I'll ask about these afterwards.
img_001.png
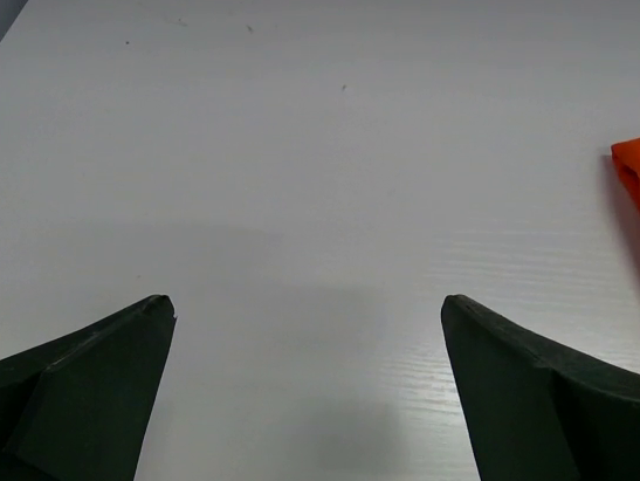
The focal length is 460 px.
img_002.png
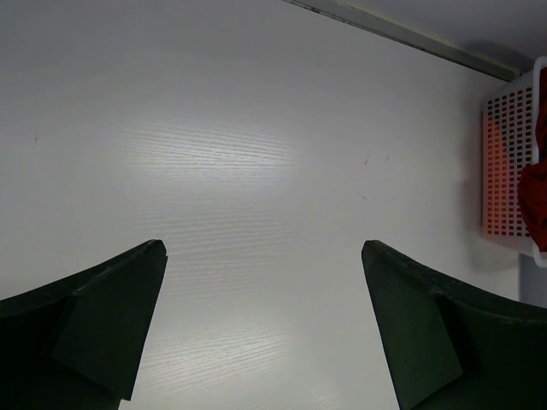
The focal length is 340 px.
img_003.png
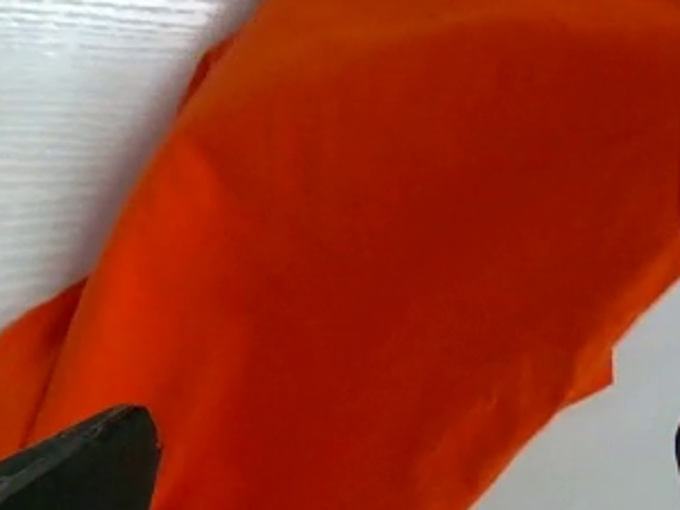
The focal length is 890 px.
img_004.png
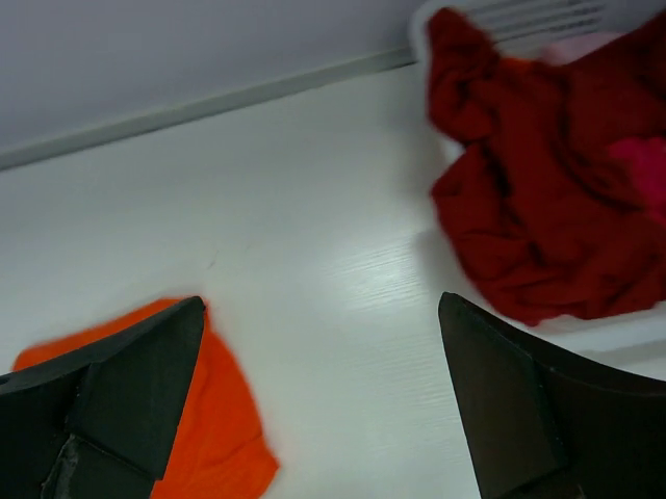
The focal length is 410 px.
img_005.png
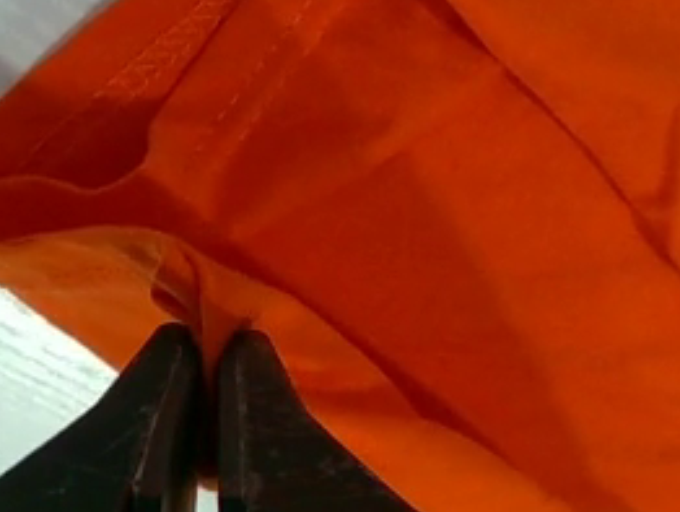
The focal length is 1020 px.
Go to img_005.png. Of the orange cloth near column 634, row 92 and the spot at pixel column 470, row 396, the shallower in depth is the orange cloth near column 634, row 92.
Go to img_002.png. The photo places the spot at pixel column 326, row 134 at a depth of 448 mm.
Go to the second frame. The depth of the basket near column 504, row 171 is 585 mm.
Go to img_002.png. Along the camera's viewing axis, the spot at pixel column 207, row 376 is 364 mm out.
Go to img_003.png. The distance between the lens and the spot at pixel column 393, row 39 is 258 mm.
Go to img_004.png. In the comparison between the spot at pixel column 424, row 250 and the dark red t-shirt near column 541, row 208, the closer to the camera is the dark red t-shirt near column 541, row 208.
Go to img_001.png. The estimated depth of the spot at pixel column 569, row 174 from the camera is 255 mm.
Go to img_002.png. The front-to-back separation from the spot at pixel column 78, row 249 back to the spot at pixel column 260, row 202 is 95 mm.
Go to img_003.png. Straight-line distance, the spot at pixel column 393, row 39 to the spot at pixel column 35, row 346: 143 mm.
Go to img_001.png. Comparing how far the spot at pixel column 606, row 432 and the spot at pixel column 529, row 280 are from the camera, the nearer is the spot at pixel column 606, row 432.
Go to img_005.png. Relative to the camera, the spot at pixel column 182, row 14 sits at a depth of 188 mm.
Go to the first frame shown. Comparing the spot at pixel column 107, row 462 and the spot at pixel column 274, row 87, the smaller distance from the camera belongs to the spot at pixel column 107, row 462.
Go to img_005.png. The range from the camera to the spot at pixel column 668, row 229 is 249 mm.
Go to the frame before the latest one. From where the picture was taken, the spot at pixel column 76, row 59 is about 414 mm away.
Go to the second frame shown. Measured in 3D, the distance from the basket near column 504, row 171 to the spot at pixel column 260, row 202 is 467 mm.
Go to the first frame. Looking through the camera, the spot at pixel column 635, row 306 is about 213 mm away.
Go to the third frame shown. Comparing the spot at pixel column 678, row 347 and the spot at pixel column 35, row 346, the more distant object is the spot at pixel column 678, row 347.
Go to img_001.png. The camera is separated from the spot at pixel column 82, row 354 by 95 mm.
